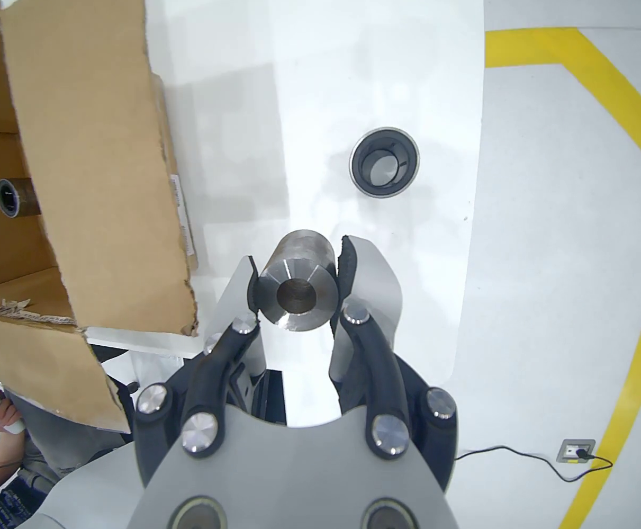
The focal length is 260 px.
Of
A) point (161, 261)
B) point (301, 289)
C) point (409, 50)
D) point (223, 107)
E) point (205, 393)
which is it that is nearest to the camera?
point (205, 393)

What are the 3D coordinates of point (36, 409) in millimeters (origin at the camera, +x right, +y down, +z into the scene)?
(-689, 356, 518)

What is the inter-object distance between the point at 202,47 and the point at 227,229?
0.658 ft

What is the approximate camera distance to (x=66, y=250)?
6.39 inches

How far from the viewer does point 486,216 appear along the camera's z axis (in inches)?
31.02

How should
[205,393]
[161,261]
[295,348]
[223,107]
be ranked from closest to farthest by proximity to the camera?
[205,393]
[161,261]
[223,107]
[295,348]

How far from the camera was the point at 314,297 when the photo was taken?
4.16 inches

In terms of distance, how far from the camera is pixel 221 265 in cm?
32.7

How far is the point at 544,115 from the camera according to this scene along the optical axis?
0.674 m

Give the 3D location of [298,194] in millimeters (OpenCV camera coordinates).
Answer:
(-26, -78, 279)

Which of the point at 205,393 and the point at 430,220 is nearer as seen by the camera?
the point at 205,393

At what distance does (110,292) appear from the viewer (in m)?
0.165

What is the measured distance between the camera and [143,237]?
0.473 ft

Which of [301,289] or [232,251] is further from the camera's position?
[232,251]

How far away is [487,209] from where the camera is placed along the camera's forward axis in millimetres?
782

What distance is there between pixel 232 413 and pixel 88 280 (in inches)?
7.12

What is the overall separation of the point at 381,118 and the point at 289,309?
0.716ft

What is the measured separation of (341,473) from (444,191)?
25.5cm

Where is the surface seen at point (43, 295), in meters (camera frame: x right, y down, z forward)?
(-0.316, 0.036, 0.252)

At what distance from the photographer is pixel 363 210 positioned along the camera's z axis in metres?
0.270

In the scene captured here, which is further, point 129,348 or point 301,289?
point 129,348

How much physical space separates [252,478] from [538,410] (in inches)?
50.62

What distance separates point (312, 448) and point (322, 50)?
0.992 ft
